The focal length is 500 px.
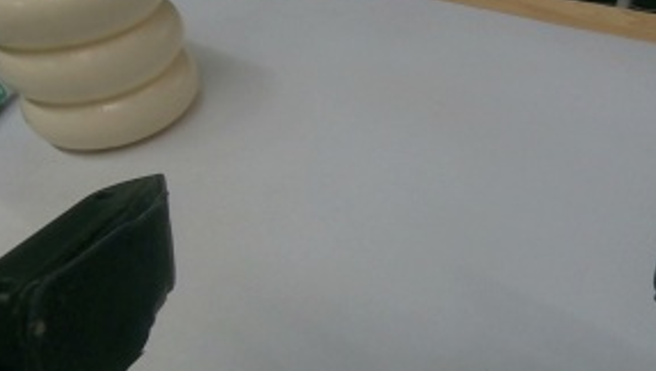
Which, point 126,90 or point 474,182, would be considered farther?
point 126,90

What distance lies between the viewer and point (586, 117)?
273 millimetres

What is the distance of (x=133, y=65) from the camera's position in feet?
0.884

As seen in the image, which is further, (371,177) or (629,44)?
(629,44)

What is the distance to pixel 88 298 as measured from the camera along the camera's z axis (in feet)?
0.218

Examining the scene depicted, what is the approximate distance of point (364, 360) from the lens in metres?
0.185

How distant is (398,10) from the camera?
0.403 metres

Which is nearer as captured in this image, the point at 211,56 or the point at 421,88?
the point at 421,88

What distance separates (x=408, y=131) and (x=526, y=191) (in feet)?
0.252

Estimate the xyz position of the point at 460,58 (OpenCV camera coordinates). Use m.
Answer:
(0.092, -0.088, 0.337)

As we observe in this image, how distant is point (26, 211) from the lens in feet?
0.880

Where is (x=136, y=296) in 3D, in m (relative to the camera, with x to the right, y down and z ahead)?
(-0.028, 0.016, 0.076)

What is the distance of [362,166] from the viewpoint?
10.44 inches

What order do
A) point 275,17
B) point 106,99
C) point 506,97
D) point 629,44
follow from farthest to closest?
point 275,17
point 629,44
point 506,97
point 106,99

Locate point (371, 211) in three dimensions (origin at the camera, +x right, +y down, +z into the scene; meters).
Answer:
(0.021, 0.013, 0.240)

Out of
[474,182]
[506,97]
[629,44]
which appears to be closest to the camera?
[474,182]

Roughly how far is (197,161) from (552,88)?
218 millimetres

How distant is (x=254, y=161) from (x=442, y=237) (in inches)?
4.44

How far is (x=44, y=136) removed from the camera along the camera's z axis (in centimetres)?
29.3

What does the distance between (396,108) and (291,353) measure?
0.165m

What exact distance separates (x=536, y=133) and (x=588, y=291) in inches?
4.08

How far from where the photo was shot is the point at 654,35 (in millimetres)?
367
